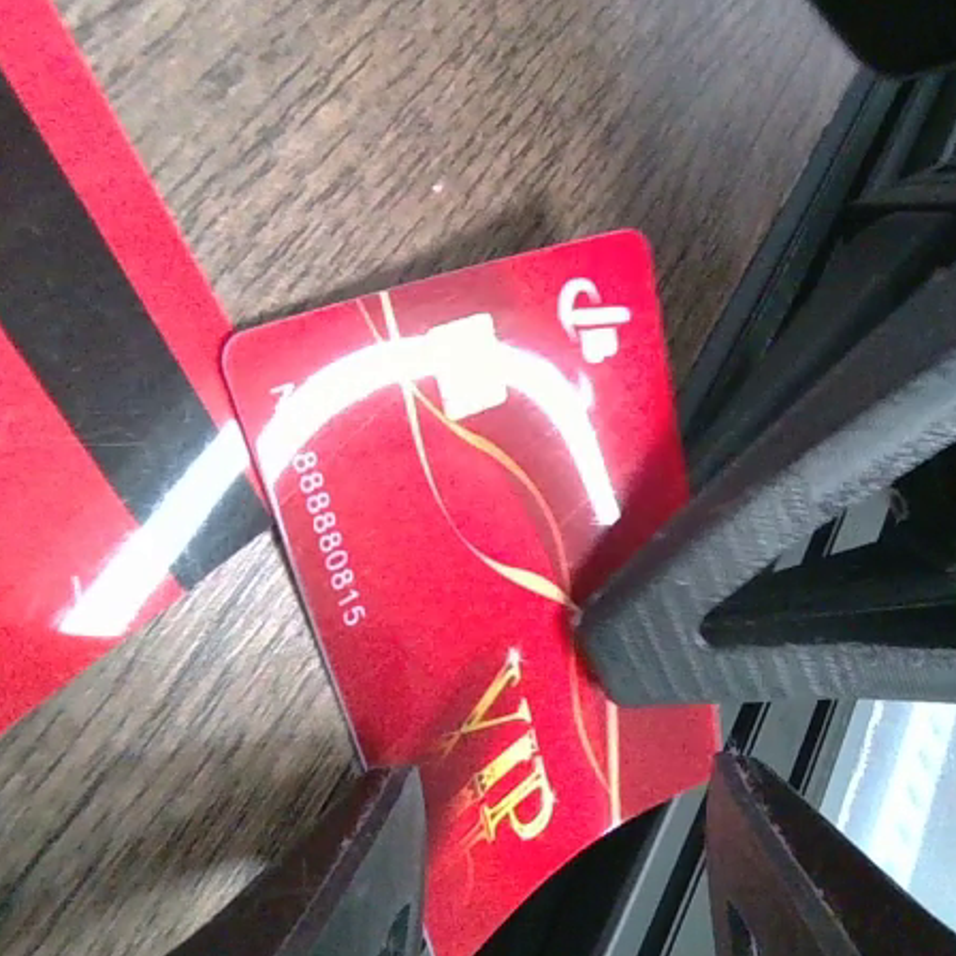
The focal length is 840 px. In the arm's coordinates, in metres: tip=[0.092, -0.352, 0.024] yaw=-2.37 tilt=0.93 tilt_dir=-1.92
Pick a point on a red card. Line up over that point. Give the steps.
Red card: at (459, 434)
Going straight down, the gripper lands at: (471, 777)
Offset right in the image ≈ -0.003 m
Offset up in the image ≈ 0.042 m
Image right, in the arm's axes = (cos(yaw), sin(yaw)) = (cos(-2.37), sin(-2.37)) = (-0.717, -0.697)
Image up, in the arm's axes = (-sin(yaw), cos(yaw)) = (0.697, -0.717)
Move = offset right × image right + offset up × image up = -0.003 × (-0.717, -0.697) + 0.042 × (0.697, -0.717) = (0.031, -0.028) m
Target = tip + move = (0.092, -0.352) + (0.031, -0.028) = (0.123, -0.380) m
Length of the move = √(0.031² + (-0.028)²) = 0.042 m
Lined up to begin with (within 0.02 m)? 0.042 ≥ 0.02, so no
